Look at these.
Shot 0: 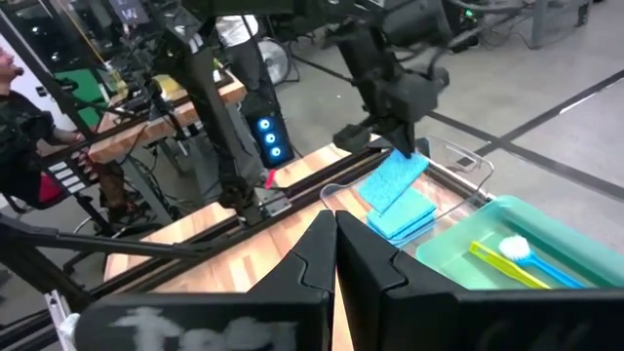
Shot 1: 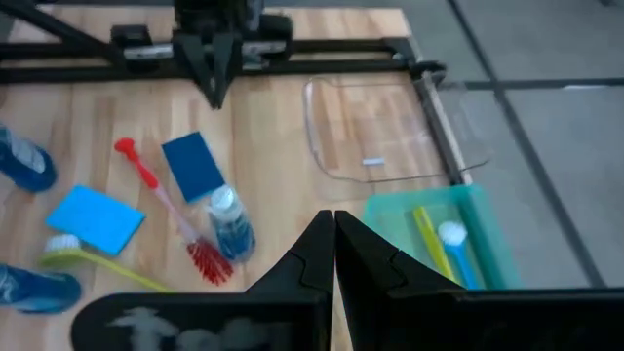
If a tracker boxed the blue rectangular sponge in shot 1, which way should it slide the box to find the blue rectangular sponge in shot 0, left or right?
Right.
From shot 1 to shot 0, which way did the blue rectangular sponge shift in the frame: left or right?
Right.
